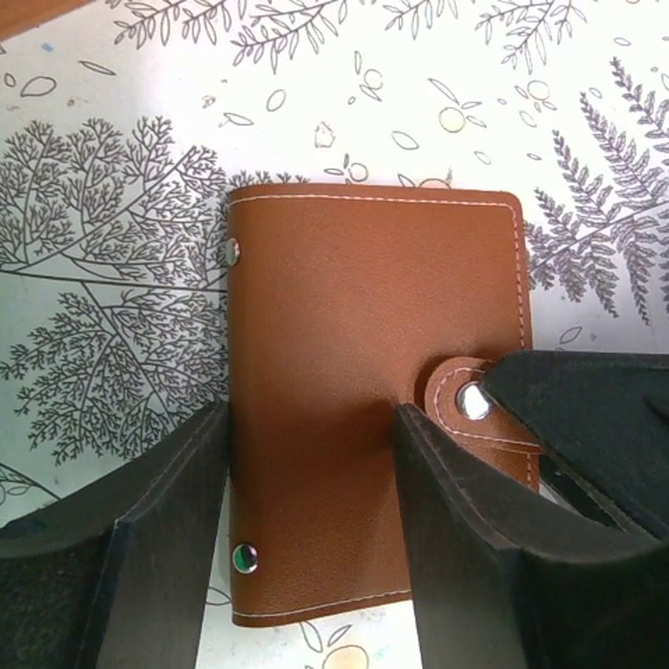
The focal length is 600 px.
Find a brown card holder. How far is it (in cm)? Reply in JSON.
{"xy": [378, 275], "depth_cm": 15.5}
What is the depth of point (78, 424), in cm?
14.3
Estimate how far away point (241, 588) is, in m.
0.143
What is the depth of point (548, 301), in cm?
18.3
